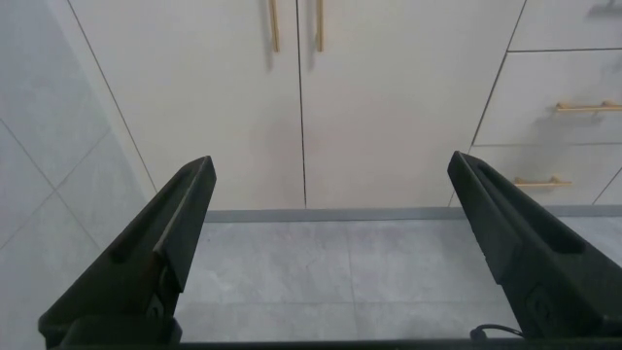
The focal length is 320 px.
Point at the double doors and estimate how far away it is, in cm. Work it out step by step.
Pixel: (389, 107)
Edges: (119, 105), (484, 105)
Span in the image = 484 - 119 = 365 px
True span ~ 80.0 cm
Depth = focal length * true span / span in the image = 320 * 80.0 / 365 = 70.1 cm
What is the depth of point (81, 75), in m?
0.631
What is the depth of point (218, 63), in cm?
62.9
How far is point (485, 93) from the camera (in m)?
0.675
